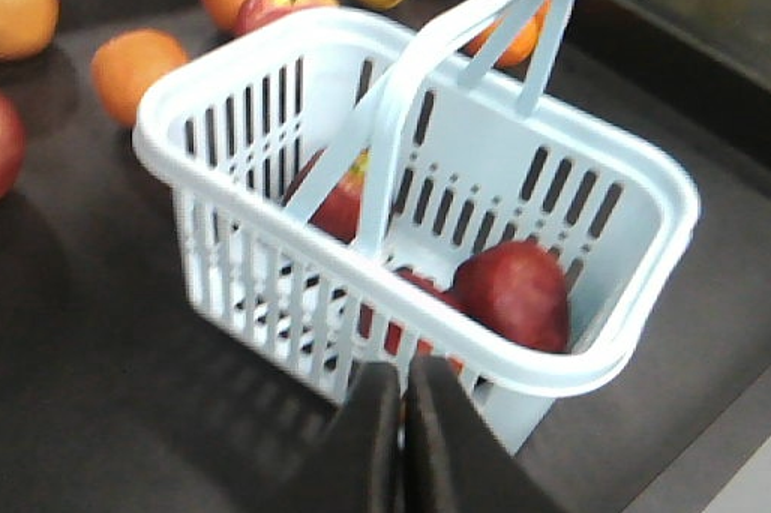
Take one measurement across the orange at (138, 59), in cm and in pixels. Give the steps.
Real span: about 6.9 cm
Opposite edges: (101, 103), (162, 32)
Span in the image = sqrt((162 - 101)^2 + (103 - 32)^2) = 94 px
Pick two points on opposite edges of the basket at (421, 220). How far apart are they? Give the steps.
Real span: about 25.6 cm
Opposite edges: (218, 325), (609, 124)
Span in the image = sqrt((609 - 218)^2 + (325 - 124)^2) = 440 px
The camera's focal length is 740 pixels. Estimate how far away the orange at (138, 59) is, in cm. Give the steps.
Distance = focal length * real span / span in the image = 740 * 6.9 / 94 = 54.3 cm
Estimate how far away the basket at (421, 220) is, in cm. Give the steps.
Distance = focal length * real span / span in the image = 740 * 25.6 / 440 = 43.1 cm
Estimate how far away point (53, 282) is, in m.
0.476
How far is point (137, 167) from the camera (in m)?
0.560
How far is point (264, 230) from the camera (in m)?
0.334
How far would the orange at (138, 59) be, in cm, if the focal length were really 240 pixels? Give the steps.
Distance = focal length * real span / span in the image = 240 * 6.9 / 94 = 17.6 cm
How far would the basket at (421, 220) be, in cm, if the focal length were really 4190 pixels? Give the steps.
Distance = focal length * real span / span in the image = 4190 * 25.6 / 440 = 243.8 cm
